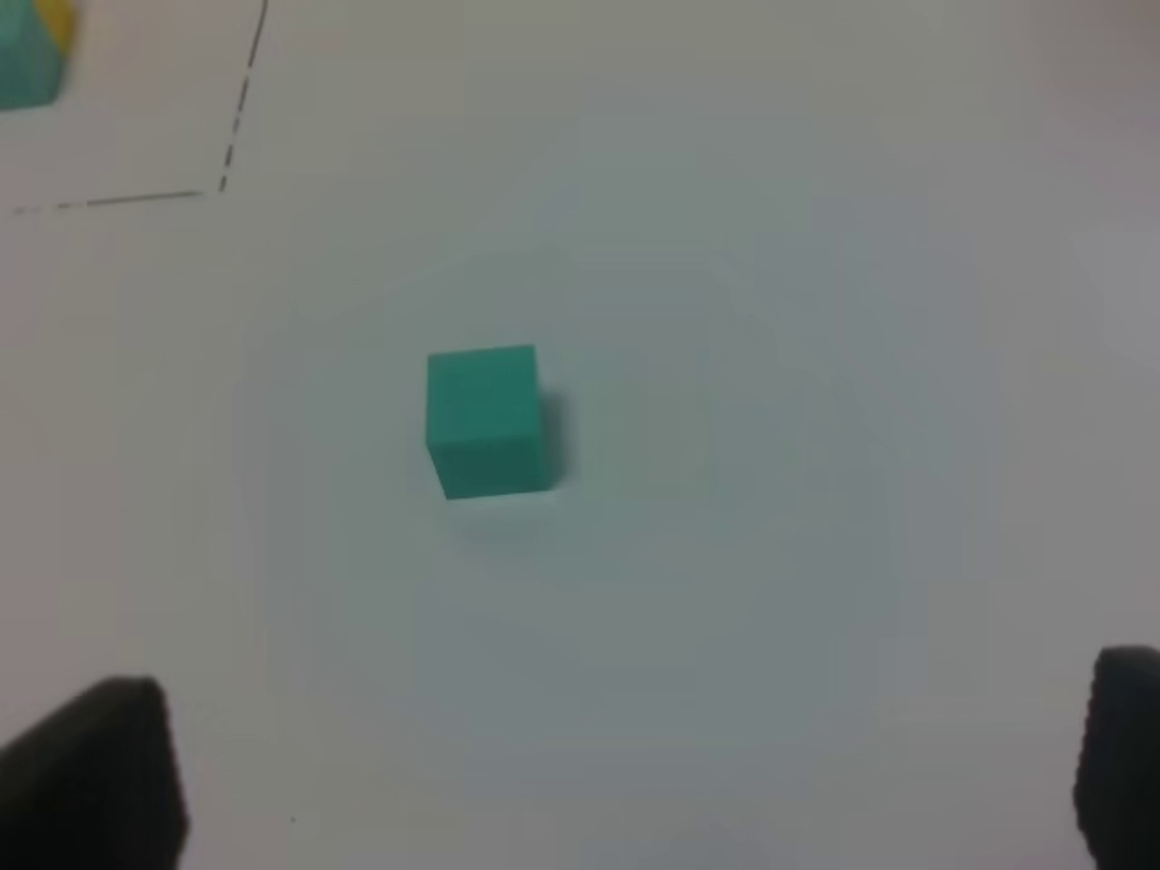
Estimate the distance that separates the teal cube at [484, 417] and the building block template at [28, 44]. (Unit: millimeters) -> roughly 341 millimeters
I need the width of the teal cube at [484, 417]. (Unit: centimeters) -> Maybe 4.2 centimeters.
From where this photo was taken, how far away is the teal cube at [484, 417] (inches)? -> About 15.4 inches.
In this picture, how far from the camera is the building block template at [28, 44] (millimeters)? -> The depth is 548 millimeters.
